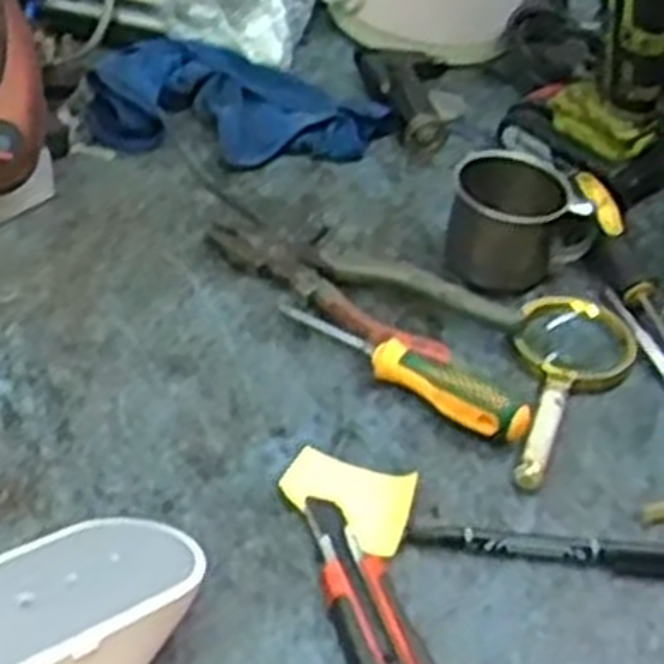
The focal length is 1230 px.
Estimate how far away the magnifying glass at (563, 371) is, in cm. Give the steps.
Edge pixels: (633, 333), (514, 485)
Physical size ≈ 10.6 cm
Size in pixels = √((633 − 514)² + (485 − 333)²) = 193 px
Distance = focal length × physical size / size in pixels = 1230 × 10.6 / 193 = 67.6 cm
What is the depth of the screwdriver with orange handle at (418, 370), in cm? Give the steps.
Edge pixels: (285, 305), (520, 440)
Physical size ≈ 14.6 cm
Size in pixels = √((520 − 285)² + (440 − 305)²) = 271 px
Distance = focal length × physical size / size in pixels = 1230 × 14.6 / 271 = 66.3 cm
